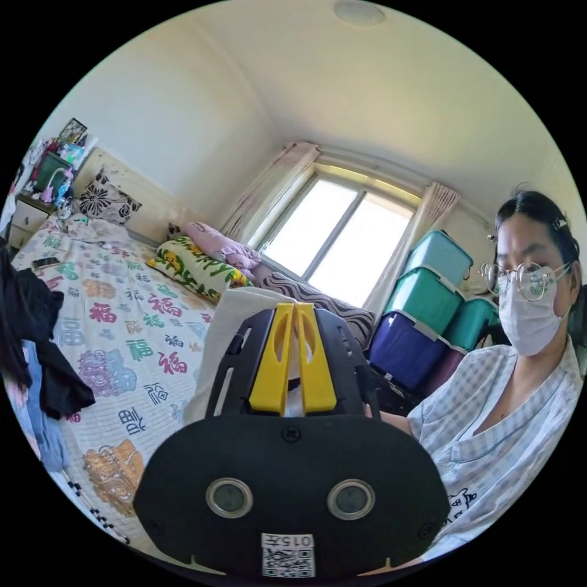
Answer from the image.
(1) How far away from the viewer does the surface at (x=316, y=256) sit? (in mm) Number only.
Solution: 2070
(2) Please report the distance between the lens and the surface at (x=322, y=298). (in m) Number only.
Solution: 1.515
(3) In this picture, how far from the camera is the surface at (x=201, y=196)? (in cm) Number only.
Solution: 201.3
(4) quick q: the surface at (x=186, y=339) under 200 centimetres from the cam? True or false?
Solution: True.
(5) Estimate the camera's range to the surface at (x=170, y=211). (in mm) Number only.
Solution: 1716
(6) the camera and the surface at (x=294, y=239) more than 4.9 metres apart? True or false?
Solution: False.
